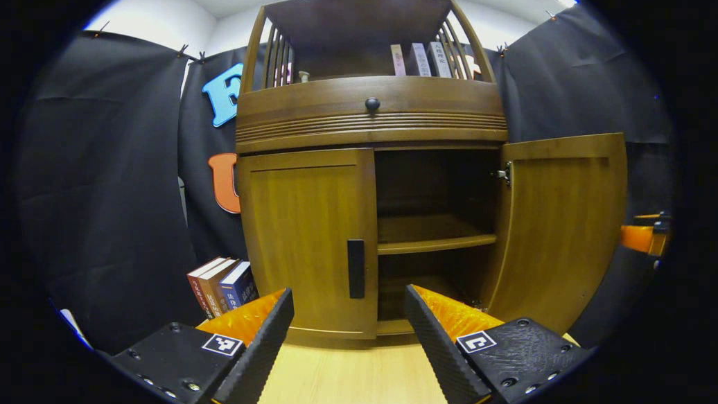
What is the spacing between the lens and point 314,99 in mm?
364

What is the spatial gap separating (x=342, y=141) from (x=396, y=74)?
0.366 m

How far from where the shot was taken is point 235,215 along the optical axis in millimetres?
849

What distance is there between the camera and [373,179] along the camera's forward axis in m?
0.383

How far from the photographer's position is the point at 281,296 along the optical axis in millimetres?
131

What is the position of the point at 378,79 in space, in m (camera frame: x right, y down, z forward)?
(0.039, -0.260, 0.355)

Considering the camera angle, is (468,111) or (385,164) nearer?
(468,111)

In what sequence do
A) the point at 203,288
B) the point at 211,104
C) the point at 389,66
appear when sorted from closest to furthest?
the point at 203,288 < the point at 389,66 < the point at 211,104

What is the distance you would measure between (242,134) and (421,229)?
46.2cm

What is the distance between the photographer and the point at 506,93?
0.853 meters

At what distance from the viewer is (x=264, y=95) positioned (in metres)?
0.363

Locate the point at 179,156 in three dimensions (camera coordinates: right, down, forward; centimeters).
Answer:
(-83.6, -23.4, 76.1)

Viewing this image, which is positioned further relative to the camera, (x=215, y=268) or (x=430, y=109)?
(x=215, y=268)

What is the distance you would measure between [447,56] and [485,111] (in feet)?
1.177

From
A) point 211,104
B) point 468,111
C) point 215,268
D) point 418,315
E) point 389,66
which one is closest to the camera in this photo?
point 418,315

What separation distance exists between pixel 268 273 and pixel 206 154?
74.6cm

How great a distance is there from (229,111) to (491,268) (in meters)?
1.134

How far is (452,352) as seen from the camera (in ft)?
0.219

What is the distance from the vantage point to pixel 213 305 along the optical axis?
0.432 metres

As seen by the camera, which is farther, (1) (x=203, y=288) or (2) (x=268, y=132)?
(1) (x=203, y=288)

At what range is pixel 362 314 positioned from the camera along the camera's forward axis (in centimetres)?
43.9

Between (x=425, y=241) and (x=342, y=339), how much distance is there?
40.8 cm

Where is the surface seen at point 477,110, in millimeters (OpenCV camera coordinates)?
(232, -198, 350)
